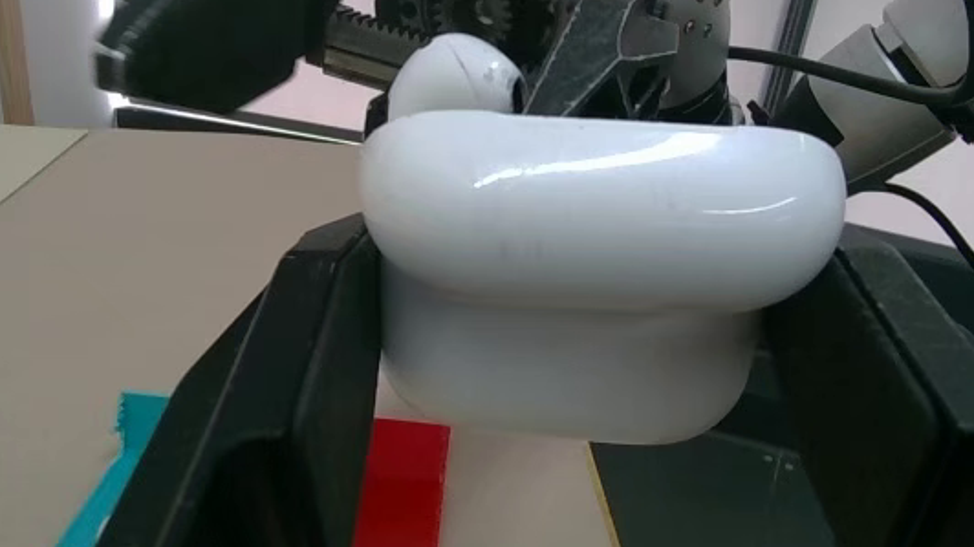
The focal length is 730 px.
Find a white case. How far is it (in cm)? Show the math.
Location: (594, 277)
Edges: (379, 251), (788, 297)
Apparent span = √((788 − 379)² + (297 − 251)²) = 412 px
Actual span ≈ 4.5 cm
Distance = focal length × actual span / apparent span = 730 × 4.5 / 412 = 8.0 cm
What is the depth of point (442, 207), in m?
0.073
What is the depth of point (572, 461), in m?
0.352
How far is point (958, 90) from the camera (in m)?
0.224
